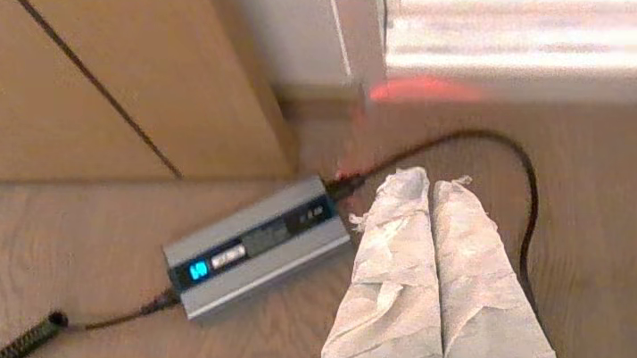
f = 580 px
1. how long the grey charger box near (235, 256) in real life
Measure in millimetres.
226 millimetres
